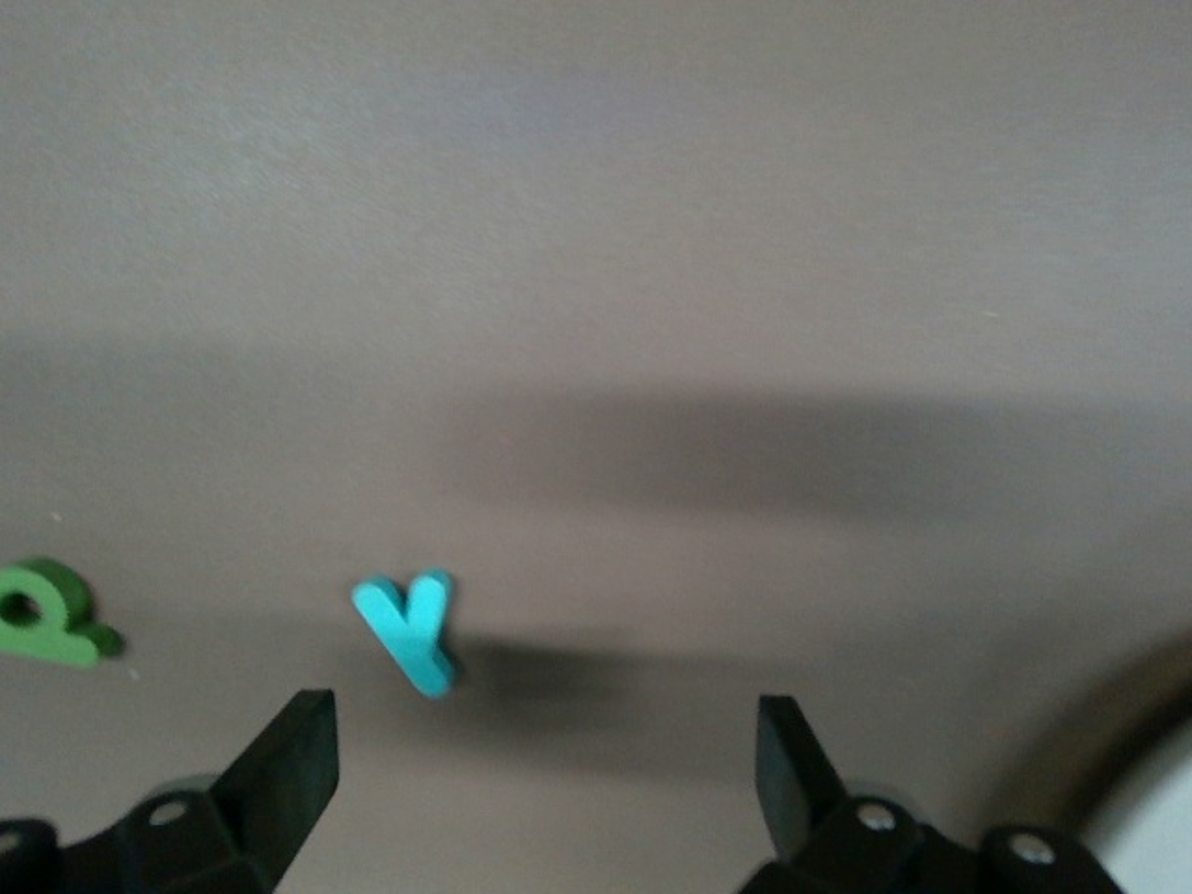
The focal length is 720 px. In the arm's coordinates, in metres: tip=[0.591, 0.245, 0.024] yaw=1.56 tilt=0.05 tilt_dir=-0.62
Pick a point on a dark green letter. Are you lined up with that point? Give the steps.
Dark green letter: pixel (47, 611)
Where the gripper would land: (562, 655)
Offset right in the picture ≈ -0.133 m
Offset up in the picture ≈ 0.016 m
Picture right, in the arm's axes = (cos(yaw), sin(yaw)) = (cos(1.56), sin(1.56)) = (0.011, 1.000)
Picture up, in the arm's axes = (-sin(yaw), cos(yaw)) = (-1.000, 0.011)
Move = offset right * picture right + offset up * picture up = -0.133 * (0.011, 1.000) + 0.016 * (-1.000, 0.011) = (-0.017, -0.133) m
Goal = tip + move = (0.591, 0.245) + (-0.017, -0.133) = (0.574, 0.112) m
Distance to move = sqrt((-0.017)^2 + (-0.133)^2) = 0.134 m
Lined up (within 0.02 m)? 0.134 >= 0.02, so no
